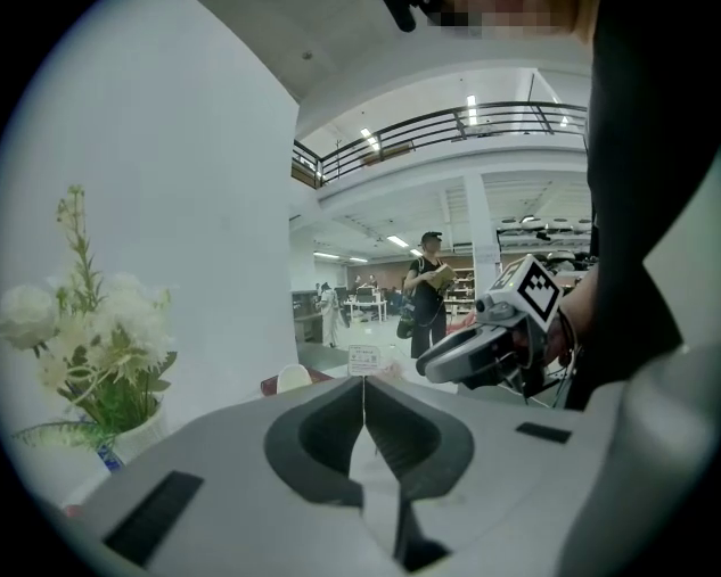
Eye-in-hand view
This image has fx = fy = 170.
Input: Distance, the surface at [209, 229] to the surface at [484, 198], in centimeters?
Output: ~241.5 cm
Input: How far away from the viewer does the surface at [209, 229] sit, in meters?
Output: Somewhere near 0.375 m.
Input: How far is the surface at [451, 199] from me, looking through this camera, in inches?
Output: Roughly 100.6 in from the viewpoint.
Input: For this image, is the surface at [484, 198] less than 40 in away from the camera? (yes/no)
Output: no
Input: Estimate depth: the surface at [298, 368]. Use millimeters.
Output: About 266 mm from the camera.
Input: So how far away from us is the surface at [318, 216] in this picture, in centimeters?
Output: 307.6 cm or so.
